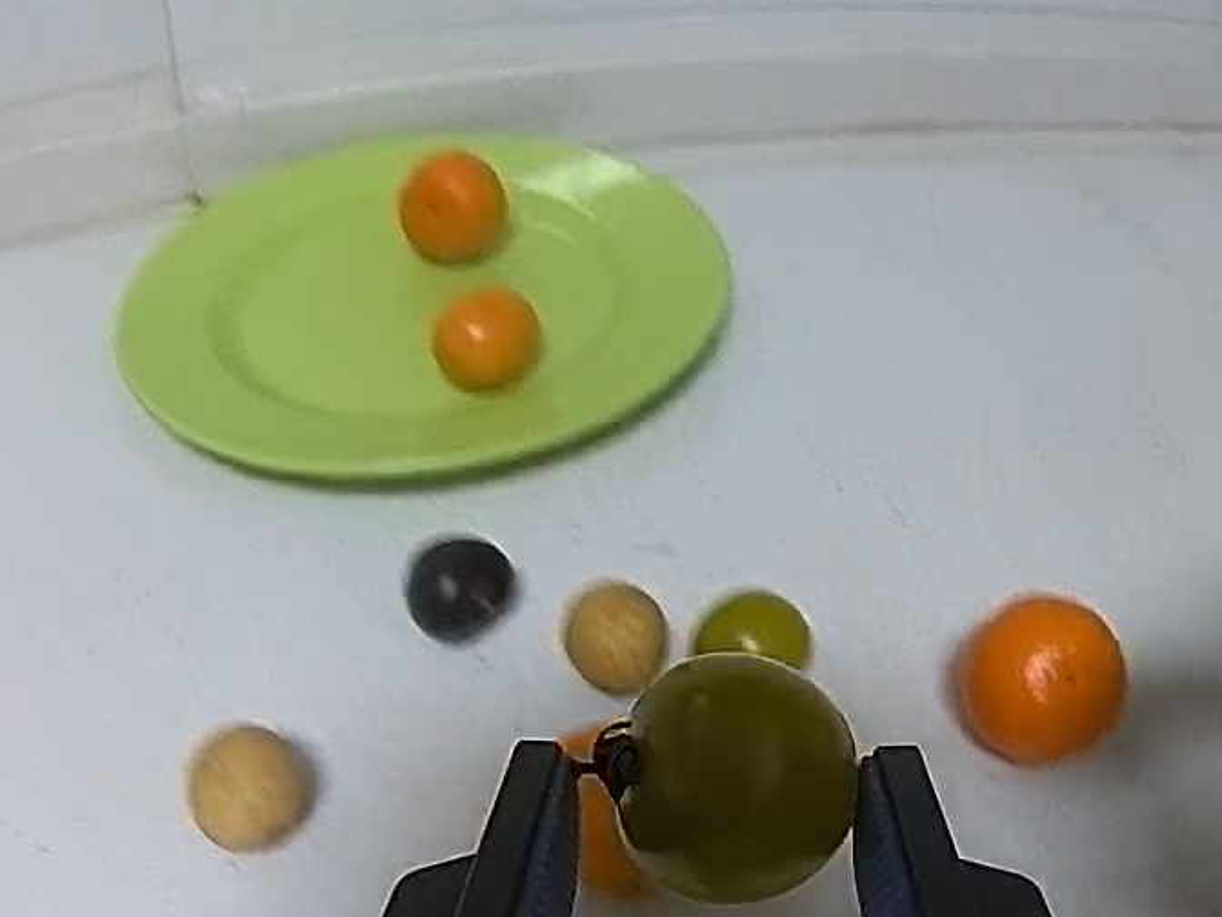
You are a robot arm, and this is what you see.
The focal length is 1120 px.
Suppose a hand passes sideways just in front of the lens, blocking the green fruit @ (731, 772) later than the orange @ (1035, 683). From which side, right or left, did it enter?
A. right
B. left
A. right
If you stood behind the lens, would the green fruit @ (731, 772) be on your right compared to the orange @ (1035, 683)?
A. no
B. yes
A. no
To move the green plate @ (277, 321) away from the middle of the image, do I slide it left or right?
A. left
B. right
A. left
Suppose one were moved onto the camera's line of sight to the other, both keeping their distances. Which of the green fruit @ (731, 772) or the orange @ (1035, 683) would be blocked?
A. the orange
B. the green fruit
A. the orange
